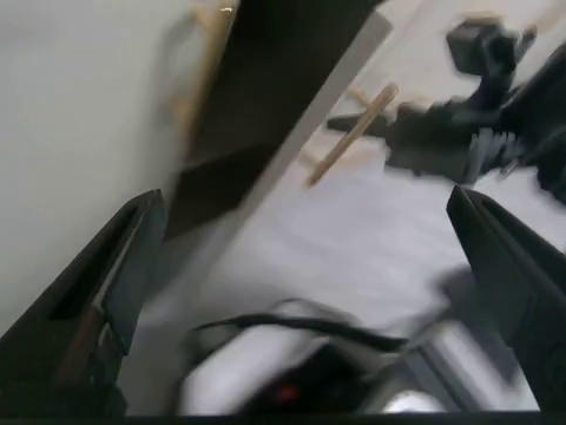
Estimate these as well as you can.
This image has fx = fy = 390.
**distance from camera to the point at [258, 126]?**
0.522 metres

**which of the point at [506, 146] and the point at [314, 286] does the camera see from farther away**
the point at [314, 286]

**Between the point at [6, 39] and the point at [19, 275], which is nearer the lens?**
the point at [6, 39]

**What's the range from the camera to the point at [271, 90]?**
0.454 metres

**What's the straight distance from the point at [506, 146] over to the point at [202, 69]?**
0.278 metres

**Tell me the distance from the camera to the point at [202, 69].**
0.328 metres

